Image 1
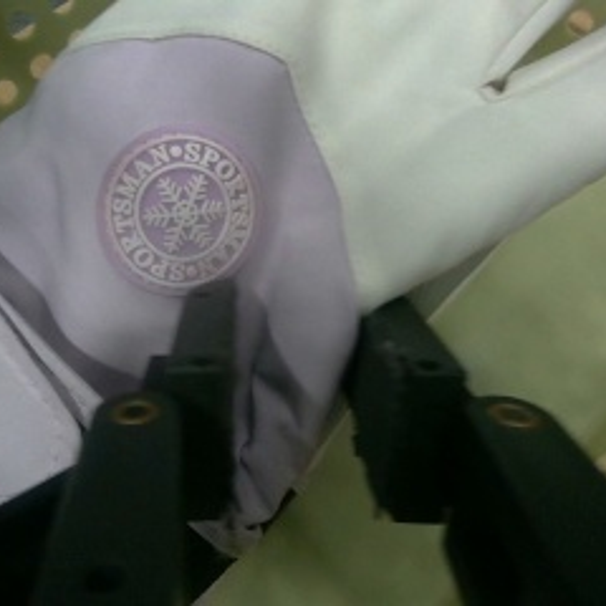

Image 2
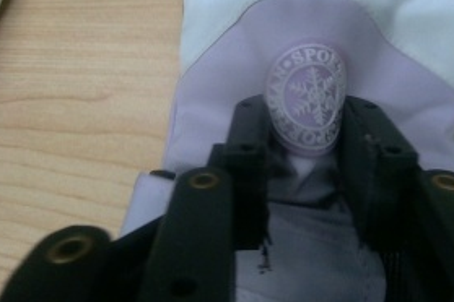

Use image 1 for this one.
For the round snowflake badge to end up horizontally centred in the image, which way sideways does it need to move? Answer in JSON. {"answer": "right"}
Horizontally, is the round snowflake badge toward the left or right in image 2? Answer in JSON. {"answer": "right"}
